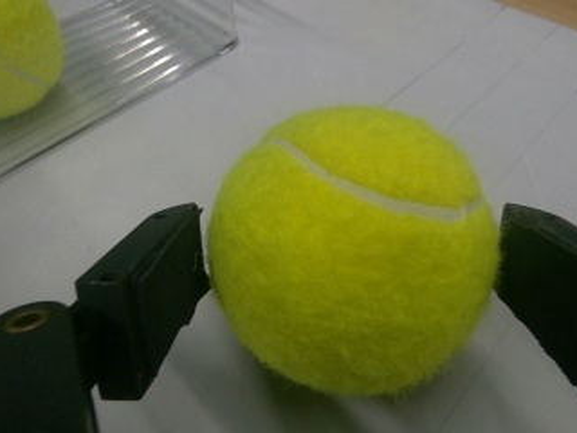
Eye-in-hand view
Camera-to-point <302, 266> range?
It's about 2.7 inches away.

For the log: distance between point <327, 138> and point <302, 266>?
Close to 1.0 inches.

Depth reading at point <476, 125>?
Roughly 6.4 inches.

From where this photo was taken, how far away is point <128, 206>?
Estimated at 5.9 inches.

